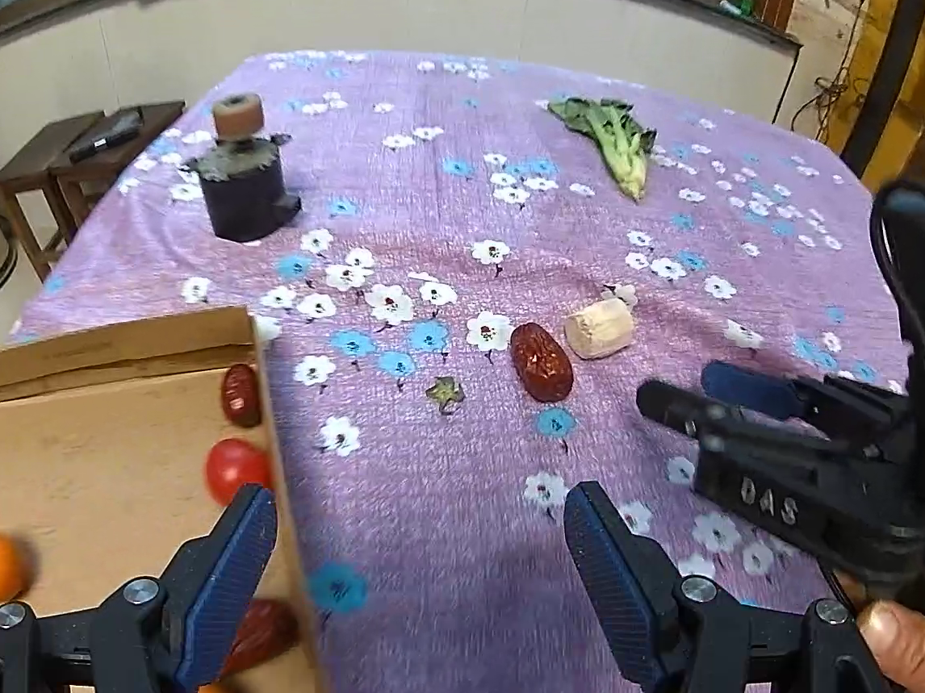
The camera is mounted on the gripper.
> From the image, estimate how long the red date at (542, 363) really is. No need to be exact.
Estimated 4 centimetres.
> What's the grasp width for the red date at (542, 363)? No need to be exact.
Looks like 3 centimetres.
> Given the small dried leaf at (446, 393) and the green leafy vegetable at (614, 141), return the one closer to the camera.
I'd say the small dried leaf.
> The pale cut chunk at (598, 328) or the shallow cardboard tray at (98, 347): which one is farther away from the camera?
The more distant is the pale cut chunk.
